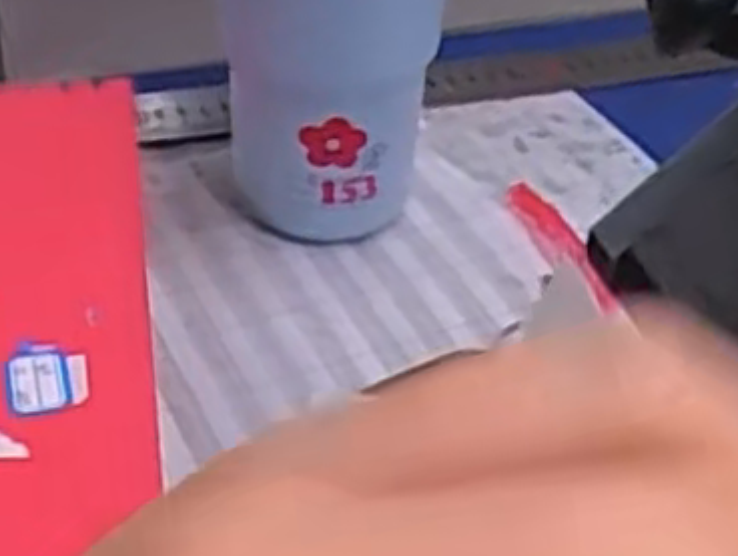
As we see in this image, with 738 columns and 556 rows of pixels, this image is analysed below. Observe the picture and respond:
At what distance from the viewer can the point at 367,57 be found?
48.1 centimetres

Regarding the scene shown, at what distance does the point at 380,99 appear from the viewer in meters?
0.494

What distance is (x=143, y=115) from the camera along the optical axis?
58.0 centimetres

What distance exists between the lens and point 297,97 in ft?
1.602

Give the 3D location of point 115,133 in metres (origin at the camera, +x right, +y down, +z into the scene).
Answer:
(-0.105, -0.060, 0.553)

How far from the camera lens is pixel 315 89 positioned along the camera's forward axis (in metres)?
0.483

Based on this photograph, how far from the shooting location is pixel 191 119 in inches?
23.00

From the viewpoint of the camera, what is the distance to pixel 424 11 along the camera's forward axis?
1.553 feet

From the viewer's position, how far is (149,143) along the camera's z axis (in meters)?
0.577

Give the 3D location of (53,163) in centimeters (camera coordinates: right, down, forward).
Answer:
(-13.3, -4.8, 56.2)

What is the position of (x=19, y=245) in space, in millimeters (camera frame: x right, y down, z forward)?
(-154, -14, 590)

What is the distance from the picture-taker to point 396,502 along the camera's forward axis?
125mm
